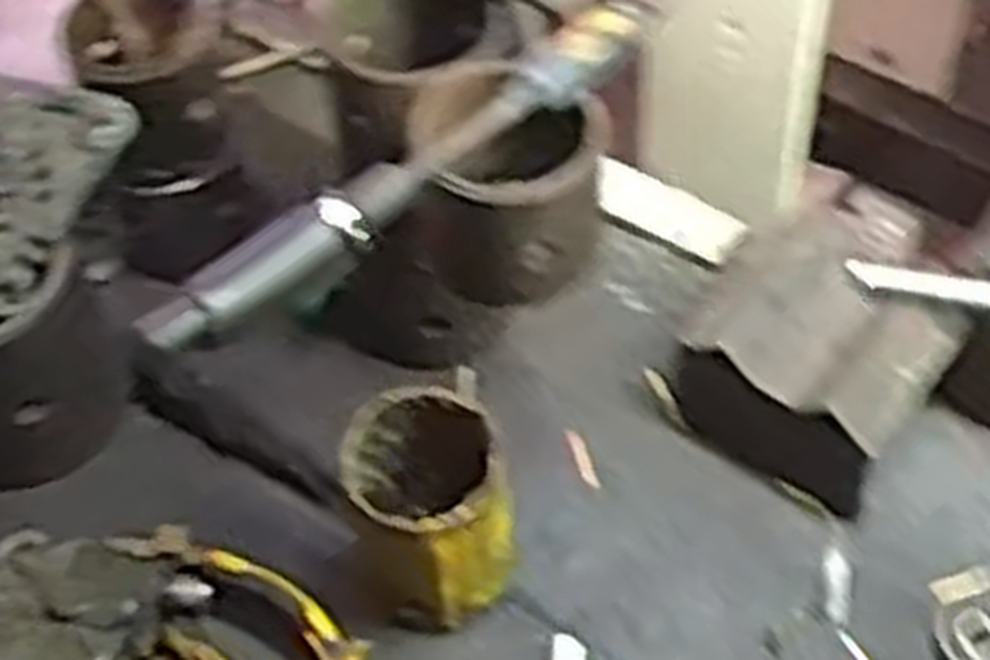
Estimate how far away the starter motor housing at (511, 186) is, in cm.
74.2
